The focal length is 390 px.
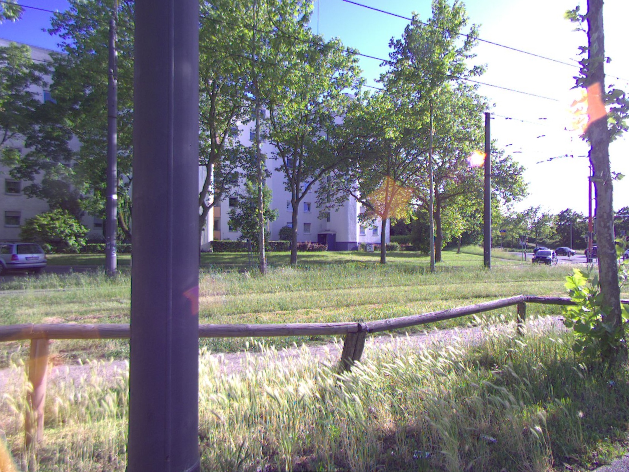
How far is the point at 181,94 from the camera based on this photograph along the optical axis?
75.1 inches

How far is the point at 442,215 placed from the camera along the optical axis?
36527mm

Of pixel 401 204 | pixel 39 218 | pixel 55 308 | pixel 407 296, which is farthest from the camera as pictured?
pixel 401 204

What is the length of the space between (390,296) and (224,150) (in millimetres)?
16897

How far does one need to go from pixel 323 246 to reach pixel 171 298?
39578mm

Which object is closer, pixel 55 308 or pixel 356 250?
pixel 55 308

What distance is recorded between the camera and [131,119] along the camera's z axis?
180cm

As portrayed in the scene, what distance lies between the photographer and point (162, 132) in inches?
72.5

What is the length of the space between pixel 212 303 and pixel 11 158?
29.6m

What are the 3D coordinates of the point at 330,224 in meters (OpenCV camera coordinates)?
(2.23, -1.55, 53.45)

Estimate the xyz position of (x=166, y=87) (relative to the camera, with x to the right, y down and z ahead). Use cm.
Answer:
(-70, -67, 185)

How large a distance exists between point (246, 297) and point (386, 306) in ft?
10.1

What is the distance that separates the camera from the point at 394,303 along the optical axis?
8481 millimetres

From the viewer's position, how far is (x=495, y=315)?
24.5 ft

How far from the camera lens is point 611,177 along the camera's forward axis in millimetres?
4244

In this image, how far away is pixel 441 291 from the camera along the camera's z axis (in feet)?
35.4

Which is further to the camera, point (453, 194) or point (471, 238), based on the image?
point (471, 238)

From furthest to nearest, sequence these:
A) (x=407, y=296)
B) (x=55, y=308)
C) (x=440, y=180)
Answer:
(x=440, y=180) → (x=407, y=296) → (x=55, y=308)

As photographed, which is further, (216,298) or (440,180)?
(440,180)

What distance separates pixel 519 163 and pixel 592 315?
103 feet

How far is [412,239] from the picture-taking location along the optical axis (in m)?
48.5

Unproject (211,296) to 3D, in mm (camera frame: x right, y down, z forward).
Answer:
(-2506, 1412, 9435)

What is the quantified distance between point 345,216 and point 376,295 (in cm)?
4213
